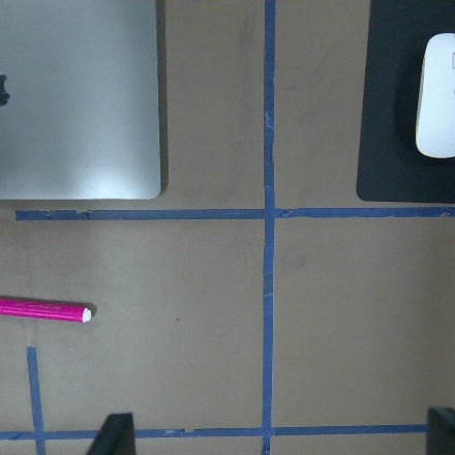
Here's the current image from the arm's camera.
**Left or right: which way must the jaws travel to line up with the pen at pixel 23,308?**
That's left.

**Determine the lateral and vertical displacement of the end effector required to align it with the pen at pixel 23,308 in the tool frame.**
You'd move 23.3cm to the left and 3.9cm down.

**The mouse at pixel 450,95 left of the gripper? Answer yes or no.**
no

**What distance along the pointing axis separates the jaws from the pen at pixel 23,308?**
Roughly 32.1cm ahead of the tips.

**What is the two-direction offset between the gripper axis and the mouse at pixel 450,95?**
Move 18.0cm to the right and 16.6cm up.

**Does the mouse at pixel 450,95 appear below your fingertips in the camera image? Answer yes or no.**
No.

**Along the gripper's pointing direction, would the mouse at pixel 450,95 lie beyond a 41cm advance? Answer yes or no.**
no

